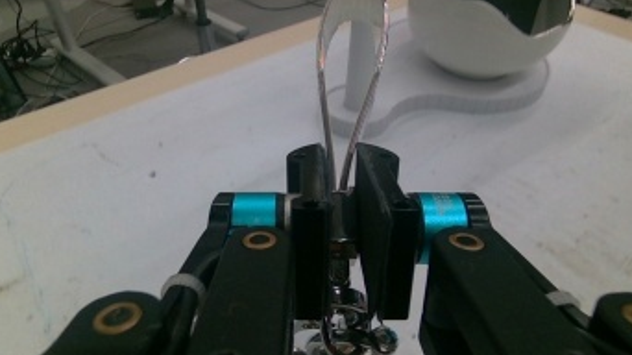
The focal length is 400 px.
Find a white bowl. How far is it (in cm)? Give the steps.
Position in the image: (464, 32)
Endpoints: (409, 10), (567, 29)
Span in pixels = sqrt((567 - 409)^2 + (29 - 10)^2) = 159 px
Physical span ≈ 12.3 cm
Distance = focal length * physical span / span in pixels = 400 * 12.3 / 159 = 30.9 cm
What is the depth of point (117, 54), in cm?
165.0
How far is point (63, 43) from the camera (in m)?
1.508
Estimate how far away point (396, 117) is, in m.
0.337
